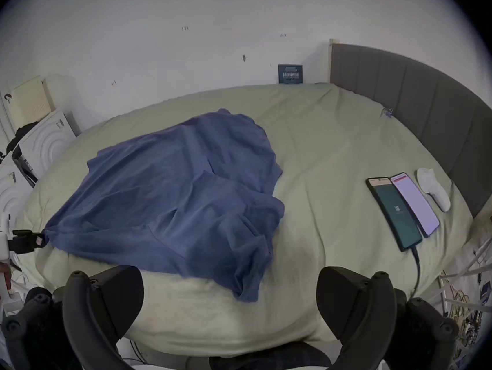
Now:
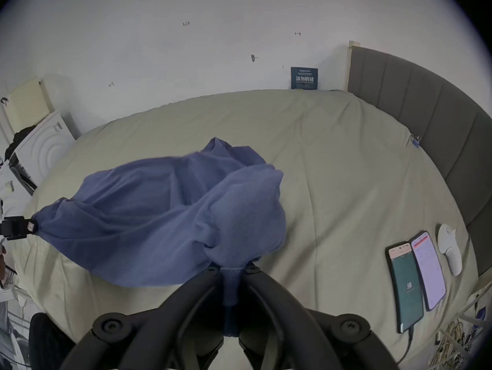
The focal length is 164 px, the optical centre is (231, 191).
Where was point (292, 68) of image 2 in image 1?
[279, 66]
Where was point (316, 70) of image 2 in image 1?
[300, 66]
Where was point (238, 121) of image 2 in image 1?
[232, 105]
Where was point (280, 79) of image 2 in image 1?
[268, 75]
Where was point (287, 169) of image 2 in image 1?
[275, 132]
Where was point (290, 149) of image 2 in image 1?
[277, 120]
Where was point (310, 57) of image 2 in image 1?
[295, 56]
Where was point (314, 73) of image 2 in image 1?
[299, 69]
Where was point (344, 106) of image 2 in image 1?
[325, 92]
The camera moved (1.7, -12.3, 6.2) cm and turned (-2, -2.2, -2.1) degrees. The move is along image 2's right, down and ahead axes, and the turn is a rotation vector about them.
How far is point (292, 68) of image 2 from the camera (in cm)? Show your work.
Match in image 1: (279, 66)
Lens distortion: too large to triangulate
Depth by eye: about 75.6 cm
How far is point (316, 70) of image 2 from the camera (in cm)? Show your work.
Match in image 1: (300, 66)
Lens distortion: too large to triangulate
Depth by eye: about 73.5 cm
